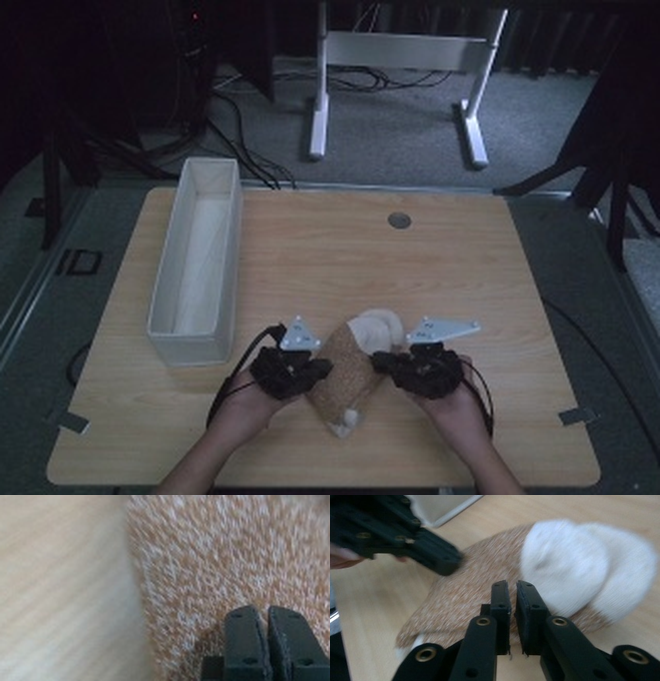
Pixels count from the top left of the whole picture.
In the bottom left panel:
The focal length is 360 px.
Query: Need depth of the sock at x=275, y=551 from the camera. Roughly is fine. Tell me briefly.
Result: Roughly 141 mm from the viewpoint.
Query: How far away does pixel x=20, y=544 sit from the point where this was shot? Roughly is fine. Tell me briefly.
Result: 192 mm from the camera.
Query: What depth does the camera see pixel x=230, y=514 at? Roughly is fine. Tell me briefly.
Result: Somewhere near 150 mm.
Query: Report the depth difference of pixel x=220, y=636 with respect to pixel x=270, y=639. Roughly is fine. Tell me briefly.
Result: I'd say 23 mm.
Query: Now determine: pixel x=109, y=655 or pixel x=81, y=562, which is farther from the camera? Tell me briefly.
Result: That's pixel x=81, y=562.
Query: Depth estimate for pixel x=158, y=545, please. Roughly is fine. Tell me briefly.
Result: Looks like 139 mm.
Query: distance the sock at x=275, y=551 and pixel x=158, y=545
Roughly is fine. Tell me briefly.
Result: 46 mm
